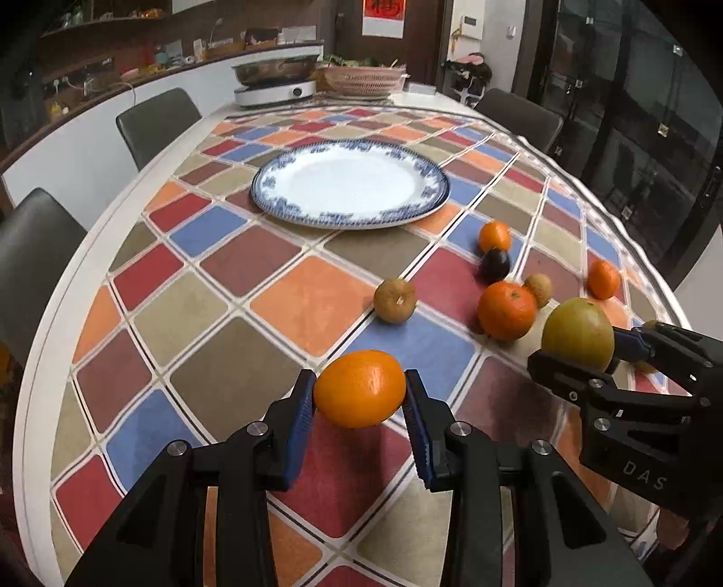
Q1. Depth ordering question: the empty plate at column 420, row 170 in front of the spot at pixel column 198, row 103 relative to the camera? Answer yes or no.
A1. Yes

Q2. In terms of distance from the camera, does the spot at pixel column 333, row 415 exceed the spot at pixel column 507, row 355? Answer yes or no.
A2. No

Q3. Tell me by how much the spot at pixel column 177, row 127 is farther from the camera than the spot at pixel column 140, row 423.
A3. Just about 49.3 cm.

